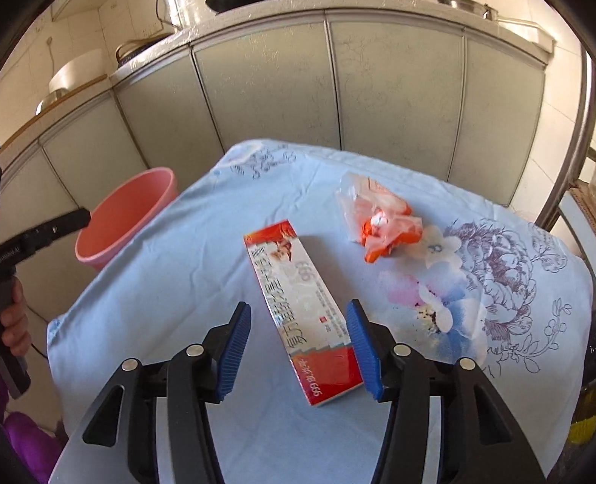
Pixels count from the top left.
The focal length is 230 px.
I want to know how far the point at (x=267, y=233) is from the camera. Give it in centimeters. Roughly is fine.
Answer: 18 centimeters
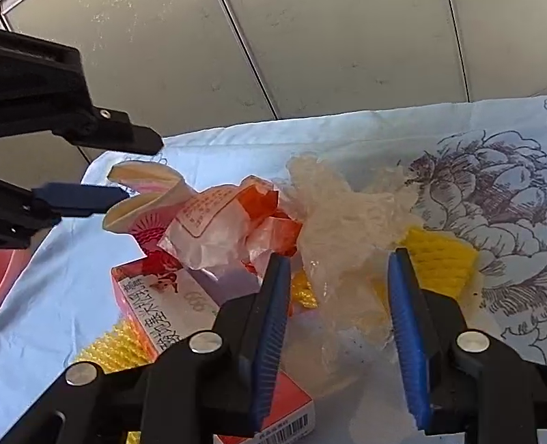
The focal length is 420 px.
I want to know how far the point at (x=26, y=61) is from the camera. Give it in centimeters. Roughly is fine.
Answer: 14 centimeters
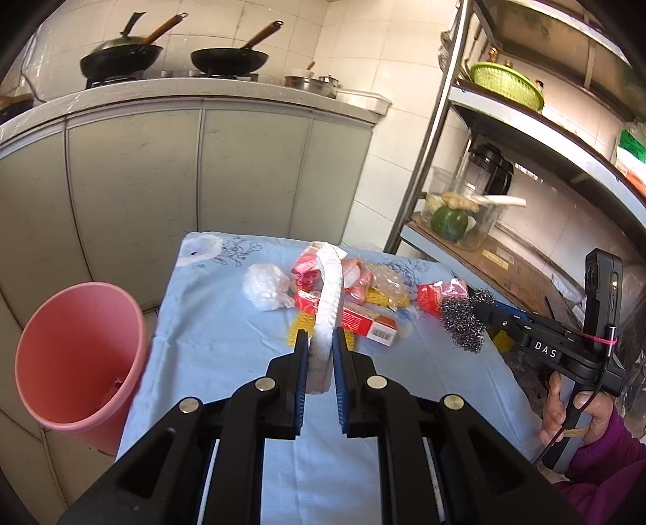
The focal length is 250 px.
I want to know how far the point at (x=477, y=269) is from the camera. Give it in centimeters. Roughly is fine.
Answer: 51 centimeters
